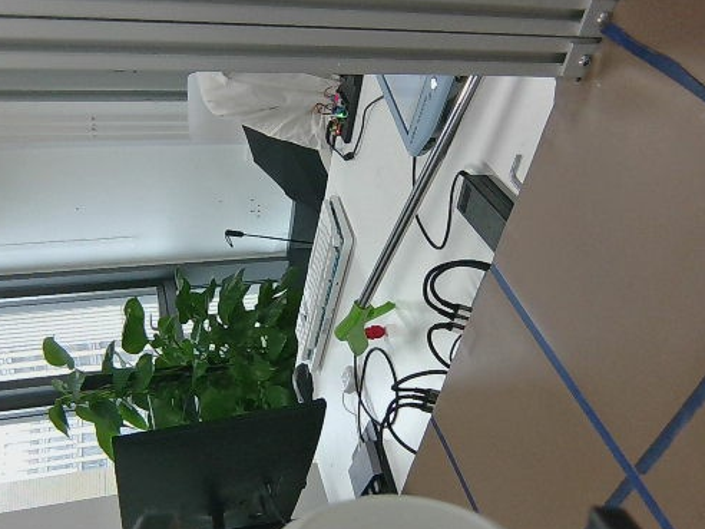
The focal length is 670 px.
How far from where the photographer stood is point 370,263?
118.6 centimetres

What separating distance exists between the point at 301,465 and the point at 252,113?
2.909 ft

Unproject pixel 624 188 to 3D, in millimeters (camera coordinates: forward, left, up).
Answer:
(481, -192, 54)

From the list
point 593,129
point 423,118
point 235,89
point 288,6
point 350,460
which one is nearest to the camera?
point 288,6

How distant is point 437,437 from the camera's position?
79.5cm

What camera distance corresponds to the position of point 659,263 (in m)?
0.45

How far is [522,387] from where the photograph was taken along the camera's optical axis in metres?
0.62

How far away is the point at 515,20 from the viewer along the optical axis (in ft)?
1.49

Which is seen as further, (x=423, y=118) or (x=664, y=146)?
(x=423, y=118)

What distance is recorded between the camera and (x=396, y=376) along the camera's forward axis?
1.10 metres

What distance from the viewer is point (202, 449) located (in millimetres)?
991

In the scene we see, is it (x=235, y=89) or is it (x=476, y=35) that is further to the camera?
(x=235, y=89)

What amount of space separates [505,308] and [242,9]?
0.38m

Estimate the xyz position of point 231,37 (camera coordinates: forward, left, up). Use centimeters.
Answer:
(40.1, 7.3, 13.5)

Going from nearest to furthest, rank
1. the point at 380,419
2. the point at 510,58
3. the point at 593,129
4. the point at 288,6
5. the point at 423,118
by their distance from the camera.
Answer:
the point at 288,6, the point at 510,58, the point at 593,129, the point at 423,118, the point at 380,419

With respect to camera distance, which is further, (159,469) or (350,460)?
(350,460)

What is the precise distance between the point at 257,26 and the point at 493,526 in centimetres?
33.9

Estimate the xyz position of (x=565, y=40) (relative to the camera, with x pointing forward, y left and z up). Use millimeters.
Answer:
(474, -148, 156)

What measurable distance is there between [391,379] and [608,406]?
2.070ft

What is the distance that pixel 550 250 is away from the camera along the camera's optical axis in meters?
0.56

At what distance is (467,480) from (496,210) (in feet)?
0.98

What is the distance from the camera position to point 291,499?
1.19 m

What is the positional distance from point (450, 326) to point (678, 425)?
14.89 inches
